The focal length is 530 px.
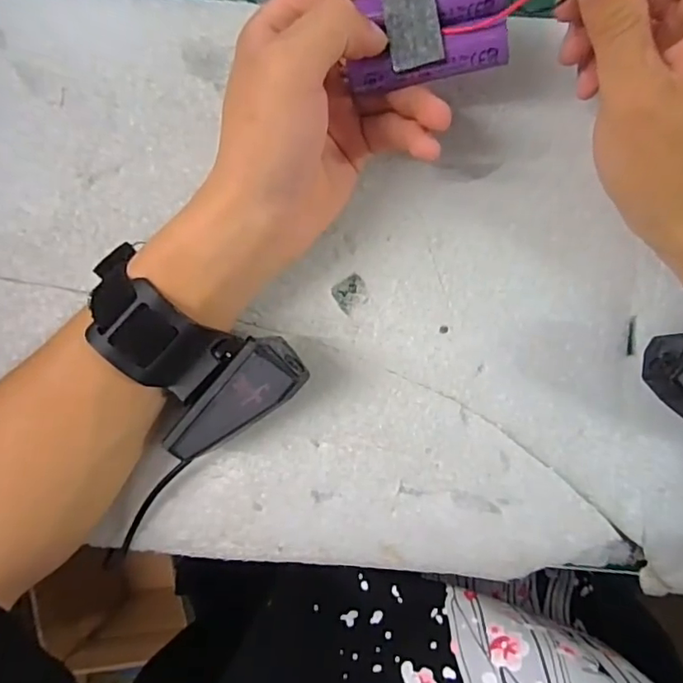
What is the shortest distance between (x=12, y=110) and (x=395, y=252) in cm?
20.0

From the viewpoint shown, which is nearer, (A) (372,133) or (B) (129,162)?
(A) (372,133)

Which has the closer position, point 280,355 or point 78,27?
point 280,355

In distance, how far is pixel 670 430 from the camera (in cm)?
26.3

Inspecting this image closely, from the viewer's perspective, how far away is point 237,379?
0.240 m

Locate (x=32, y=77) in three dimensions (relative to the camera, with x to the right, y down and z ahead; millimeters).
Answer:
(-149, -128, 274)

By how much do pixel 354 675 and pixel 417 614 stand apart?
0.141ft

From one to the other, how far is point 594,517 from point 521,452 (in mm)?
51

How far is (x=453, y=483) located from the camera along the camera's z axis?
10.71 inches

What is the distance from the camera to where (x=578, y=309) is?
265 millimetres

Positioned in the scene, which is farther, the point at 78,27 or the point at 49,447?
the point at 78,27

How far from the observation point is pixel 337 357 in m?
0.277

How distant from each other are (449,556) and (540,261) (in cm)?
16.0

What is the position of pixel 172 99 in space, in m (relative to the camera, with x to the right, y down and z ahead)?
(-0.082, -0.119, 0.274)

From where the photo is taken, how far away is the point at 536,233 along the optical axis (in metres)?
0.265

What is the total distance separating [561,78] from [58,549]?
33.0 centimetres

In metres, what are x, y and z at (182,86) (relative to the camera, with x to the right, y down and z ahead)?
(-0.077, -0.126, 0.274)

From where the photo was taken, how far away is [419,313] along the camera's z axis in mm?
273

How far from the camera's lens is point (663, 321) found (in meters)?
0.261

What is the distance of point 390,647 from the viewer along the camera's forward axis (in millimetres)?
269

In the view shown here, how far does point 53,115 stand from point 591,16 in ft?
0.806
